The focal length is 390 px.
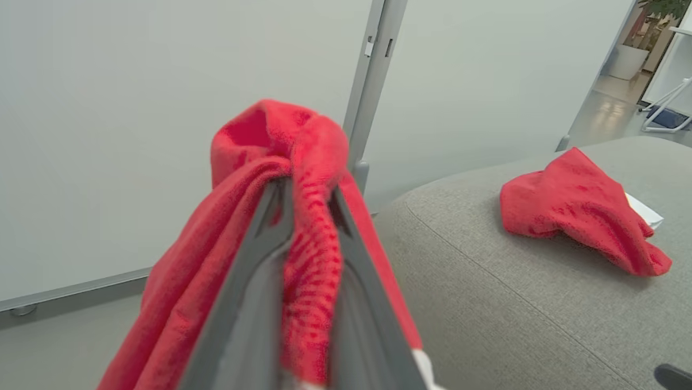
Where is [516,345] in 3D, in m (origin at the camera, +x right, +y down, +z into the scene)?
(0.169, 0.149, 0.426)

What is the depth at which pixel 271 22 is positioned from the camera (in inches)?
21.61

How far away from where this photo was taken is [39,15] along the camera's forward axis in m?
0.367

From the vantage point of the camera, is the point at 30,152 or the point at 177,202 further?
the point at 177,202

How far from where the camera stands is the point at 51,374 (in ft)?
1.728

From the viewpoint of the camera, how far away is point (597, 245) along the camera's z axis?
0.439m

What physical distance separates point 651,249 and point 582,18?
88.5 cm

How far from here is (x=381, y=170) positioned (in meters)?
0.914

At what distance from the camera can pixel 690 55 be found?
331.6 cm

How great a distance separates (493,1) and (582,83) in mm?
629

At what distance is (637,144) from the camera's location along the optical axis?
0.927 metres

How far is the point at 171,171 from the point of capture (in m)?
0.578

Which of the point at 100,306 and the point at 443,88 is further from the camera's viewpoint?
the point at 443,88

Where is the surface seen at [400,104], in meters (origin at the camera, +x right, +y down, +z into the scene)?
(0.114, -0.192, 0.829)

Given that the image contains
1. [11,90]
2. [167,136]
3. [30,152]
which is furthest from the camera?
[167,136]

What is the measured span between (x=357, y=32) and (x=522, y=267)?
44.6 cm

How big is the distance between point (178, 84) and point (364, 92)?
0.369m

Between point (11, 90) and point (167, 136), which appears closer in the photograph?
point (11, 90)

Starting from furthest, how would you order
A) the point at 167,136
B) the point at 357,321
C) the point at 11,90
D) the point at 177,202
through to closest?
the point at 177,202 → the point at 167,136 → the point at 11,90 → the point at 357,321

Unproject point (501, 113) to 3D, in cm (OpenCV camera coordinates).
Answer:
(41.4, -22.0, 108.8)

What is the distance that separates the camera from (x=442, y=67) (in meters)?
0.844

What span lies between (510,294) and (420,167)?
1.898ft

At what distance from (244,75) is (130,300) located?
0.453 m
